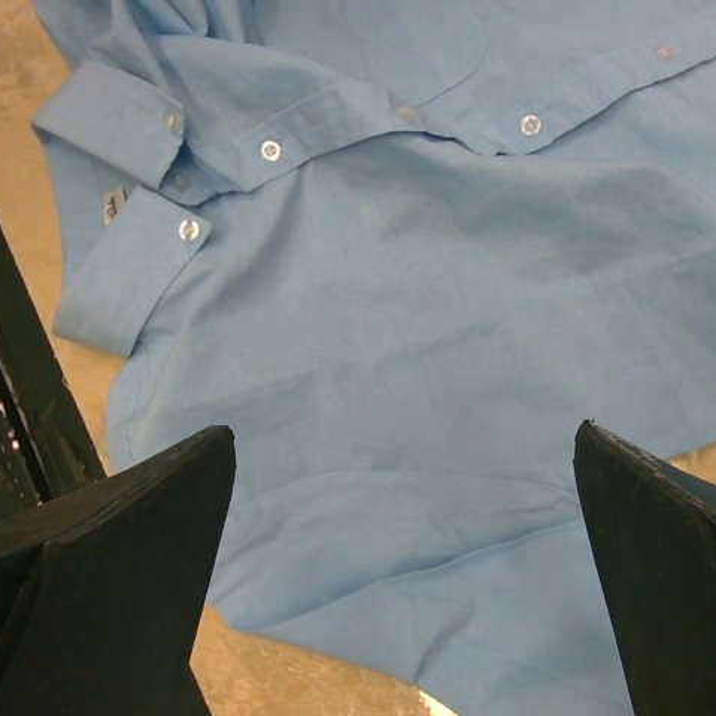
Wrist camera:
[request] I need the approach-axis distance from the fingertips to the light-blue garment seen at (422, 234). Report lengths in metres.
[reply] 0.180 metres ahead.
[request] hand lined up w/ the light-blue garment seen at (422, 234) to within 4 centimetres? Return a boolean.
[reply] false
